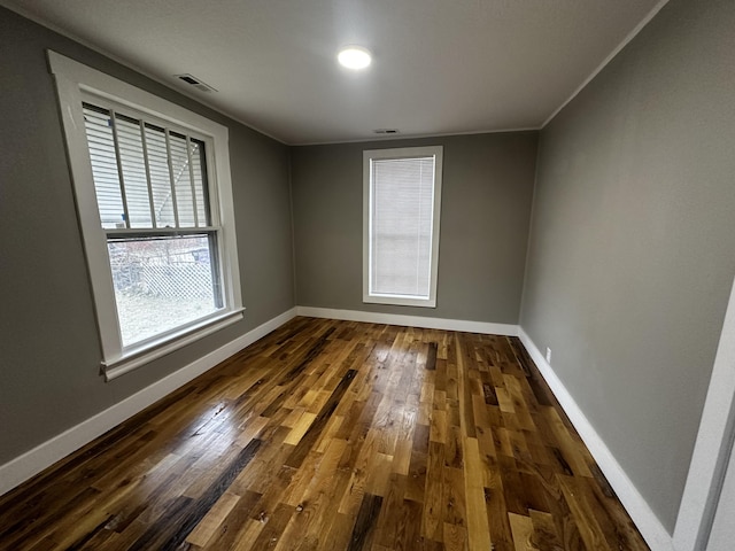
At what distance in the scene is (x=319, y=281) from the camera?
4113 millimetres

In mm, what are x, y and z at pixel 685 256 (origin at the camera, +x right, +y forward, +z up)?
(1224, 1122, 73)

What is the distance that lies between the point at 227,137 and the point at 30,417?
2.43 meters

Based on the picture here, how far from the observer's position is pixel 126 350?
2.00 meters

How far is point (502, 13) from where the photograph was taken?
1379 millimetres

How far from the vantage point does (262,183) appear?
3.32 m

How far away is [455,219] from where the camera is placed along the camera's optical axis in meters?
3.49

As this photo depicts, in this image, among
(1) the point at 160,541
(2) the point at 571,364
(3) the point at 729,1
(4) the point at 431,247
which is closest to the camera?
(3) the point at 729,1

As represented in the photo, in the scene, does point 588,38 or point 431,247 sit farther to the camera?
point 431,247

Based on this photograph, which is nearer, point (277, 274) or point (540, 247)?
point (540, 247)

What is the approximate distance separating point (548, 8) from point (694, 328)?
1507mm

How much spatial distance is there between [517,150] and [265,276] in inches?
125

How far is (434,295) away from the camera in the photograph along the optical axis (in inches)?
146

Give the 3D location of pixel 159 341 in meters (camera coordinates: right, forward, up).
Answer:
(-1.57, 2.20, -0.50)

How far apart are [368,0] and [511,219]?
105 inches

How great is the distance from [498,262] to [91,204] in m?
3.64

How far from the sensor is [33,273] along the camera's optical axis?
1519 millimetres

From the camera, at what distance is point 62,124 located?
1.60 meters

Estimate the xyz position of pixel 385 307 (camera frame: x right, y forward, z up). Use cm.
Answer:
(24, 394, -43)

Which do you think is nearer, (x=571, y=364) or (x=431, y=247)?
(x=571, y=364)

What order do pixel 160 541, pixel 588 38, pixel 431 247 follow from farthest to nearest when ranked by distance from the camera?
pixel 431 247 → pixel 588 38 → pixel 160 541

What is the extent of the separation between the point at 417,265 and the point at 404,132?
1577mm

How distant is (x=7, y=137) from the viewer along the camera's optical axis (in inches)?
55.4
